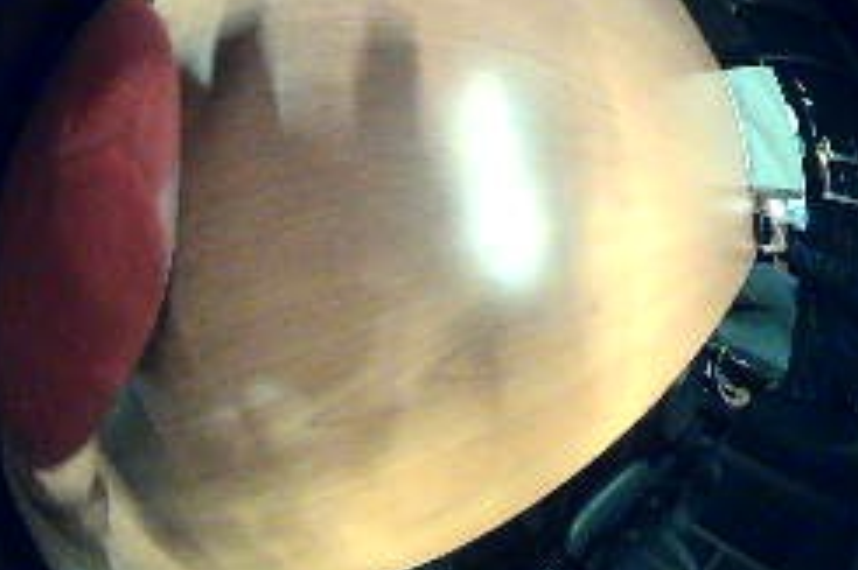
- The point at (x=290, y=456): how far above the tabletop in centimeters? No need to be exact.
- 0 centimetres
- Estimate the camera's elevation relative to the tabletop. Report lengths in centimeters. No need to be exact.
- 9 centimetres
